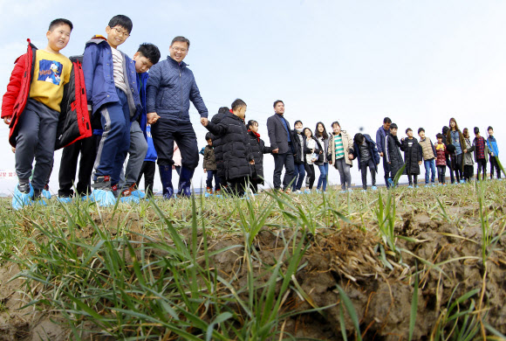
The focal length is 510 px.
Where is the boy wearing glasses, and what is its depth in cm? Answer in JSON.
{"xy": [111, 104], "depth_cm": 413.8}
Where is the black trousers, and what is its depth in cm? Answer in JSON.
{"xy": [72, 165], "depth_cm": 449.9}
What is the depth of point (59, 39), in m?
4.18
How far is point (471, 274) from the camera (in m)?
2.26
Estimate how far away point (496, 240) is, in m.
2.33
